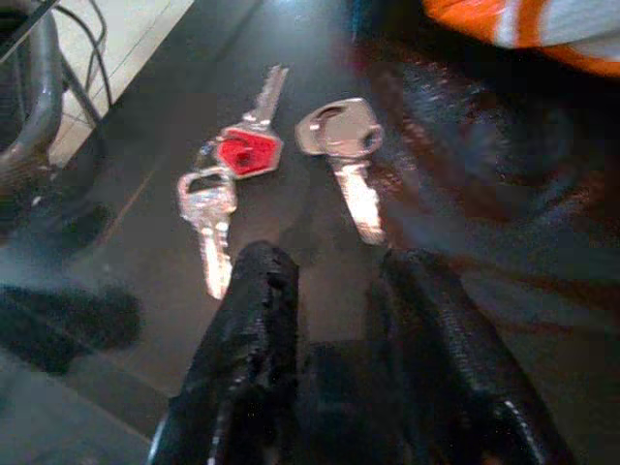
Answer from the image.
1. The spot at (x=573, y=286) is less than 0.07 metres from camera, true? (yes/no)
No
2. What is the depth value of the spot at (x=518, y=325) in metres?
0.115 metres
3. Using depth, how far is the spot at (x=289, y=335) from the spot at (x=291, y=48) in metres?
0.125 metres
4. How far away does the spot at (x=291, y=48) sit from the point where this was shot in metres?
0.159 metres
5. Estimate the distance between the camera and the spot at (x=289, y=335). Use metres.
0.075 metres
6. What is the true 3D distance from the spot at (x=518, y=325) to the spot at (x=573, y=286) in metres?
0.022 metres
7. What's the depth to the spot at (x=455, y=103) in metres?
0.146 metres
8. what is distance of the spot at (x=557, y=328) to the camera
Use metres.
0.114 metres
